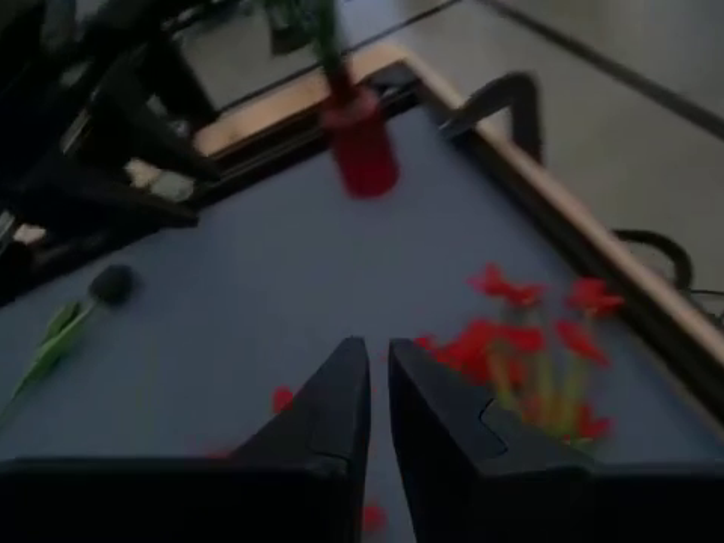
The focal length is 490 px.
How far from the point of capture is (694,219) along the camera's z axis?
1.368 meters

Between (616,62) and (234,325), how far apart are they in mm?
1999

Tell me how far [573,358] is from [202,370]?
28.6cm

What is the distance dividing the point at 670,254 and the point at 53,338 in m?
1.402

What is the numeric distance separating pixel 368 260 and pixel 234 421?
0.176 meters

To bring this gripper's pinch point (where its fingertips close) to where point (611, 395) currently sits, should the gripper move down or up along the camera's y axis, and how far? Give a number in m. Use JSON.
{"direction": "down", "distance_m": 0.058}

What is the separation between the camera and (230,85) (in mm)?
2734

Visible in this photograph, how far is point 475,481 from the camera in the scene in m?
0.062

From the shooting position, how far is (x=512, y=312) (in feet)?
1.203

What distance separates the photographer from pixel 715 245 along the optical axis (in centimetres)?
130.3

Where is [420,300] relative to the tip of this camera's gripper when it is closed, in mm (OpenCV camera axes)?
(42, 5, 286)

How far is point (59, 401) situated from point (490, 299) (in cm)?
39.1

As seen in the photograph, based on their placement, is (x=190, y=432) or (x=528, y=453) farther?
(x=190, y=432)

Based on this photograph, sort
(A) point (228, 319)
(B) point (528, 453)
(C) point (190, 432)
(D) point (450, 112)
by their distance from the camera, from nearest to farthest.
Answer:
1. (B) point (528, 453)
2. (C) point (190, 432)
3. (A) point (228, 319)
4. (D) point (450, 112)

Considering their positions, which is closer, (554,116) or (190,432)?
(190,432)

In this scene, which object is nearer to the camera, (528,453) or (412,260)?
(528,453)

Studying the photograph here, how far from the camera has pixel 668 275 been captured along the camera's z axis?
1.280 meters

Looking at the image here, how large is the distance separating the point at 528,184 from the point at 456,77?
6.154ft

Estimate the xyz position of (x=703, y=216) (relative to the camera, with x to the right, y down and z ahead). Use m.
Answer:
(0.918, -0.148, 1.368)

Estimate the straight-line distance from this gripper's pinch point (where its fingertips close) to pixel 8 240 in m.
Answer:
0.222

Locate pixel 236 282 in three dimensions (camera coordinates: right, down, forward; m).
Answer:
(-0.122, 0.011, 0.466)

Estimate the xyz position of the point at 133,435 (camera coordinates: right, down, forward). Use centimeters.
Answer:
(-18.6, 13.3, 38.6)

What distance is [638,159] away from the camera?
5.119 feet

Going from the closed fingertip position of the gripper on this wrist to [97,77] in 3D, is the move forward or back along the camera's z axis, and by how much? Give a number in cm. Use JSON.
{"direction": "forward", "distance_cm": 15.3}

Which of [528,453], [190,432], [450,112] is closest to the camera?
[528,453]

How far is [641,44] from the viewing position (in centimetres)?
192.2

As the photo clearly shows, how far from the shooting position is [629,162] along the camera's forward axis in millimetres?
1561
